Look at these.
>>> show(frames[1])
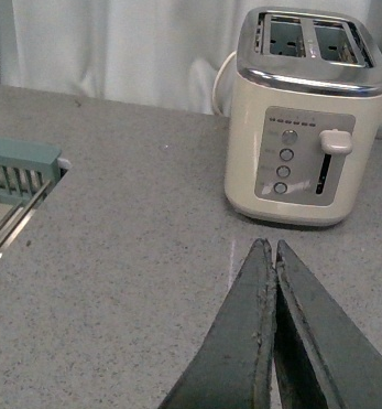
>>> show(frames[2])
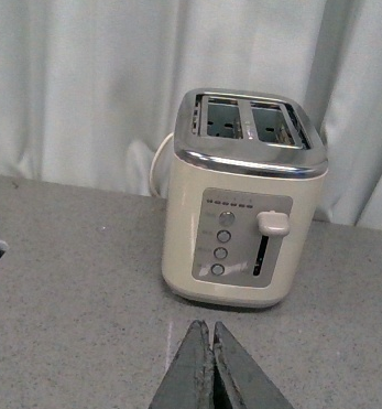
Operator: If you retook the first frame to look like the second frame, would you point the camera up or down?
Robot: Up.
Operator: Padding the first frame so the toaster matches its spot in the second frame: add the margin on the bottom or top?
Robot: Top.
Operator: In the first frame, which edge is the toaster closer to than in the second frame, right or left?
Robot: Right.
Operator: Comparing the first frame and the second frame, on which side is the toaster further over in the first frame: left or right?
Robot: Right.
